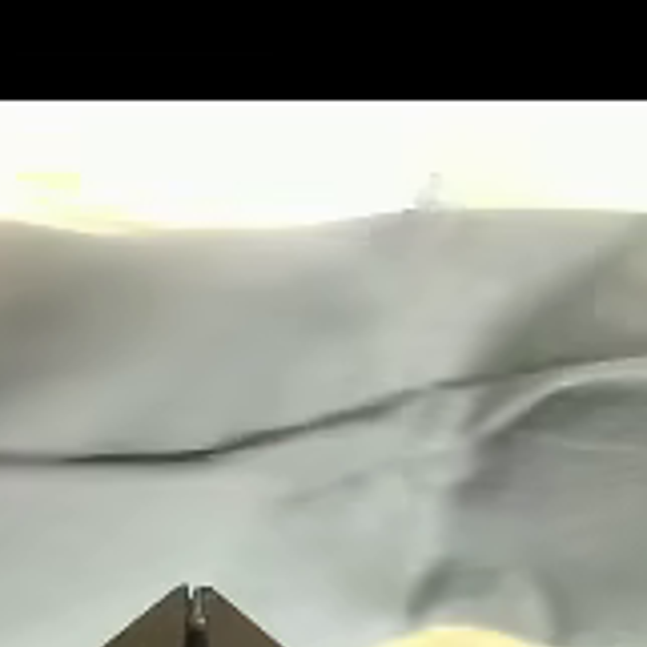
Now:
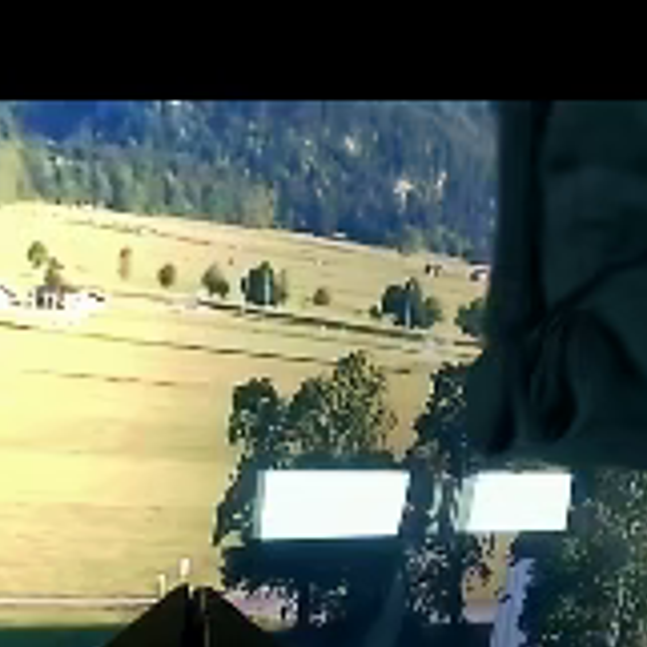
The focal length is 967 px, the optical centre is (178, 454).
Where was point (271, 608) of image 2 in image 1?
out of view
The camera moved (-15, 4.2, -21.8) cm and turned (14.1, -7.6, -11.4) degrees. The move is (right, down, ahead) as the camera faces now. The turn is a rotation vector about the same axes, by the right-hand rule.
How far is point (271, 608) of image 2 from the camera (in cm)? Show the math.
Same point in image 1: out of view, so can't triangulate
Estimated depth ≈ 26.9 cm
